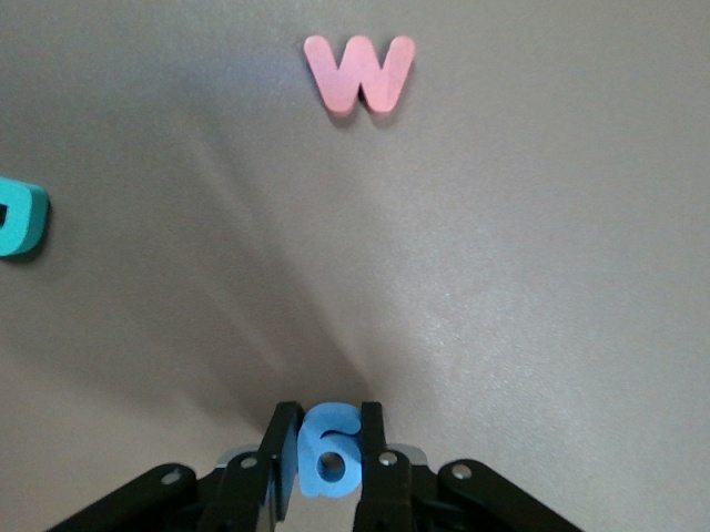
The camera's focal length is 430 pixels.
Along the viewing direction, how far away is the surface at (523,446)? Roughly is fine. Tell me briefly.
Looks like 165 millimetres.
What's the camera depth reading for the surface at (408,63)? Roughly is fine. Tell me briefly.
Somewhere near 139 millimetres.
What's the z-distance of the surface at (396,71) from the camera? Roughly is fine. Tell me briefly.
Maybe 139 millimetres.
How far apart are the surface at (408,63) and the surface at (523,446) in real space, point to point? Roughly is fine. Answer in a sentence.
That's roughly 146 millimetres.
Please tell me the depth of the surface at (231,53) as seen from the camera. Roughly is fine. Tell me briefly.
Roughly 143 millimetres.
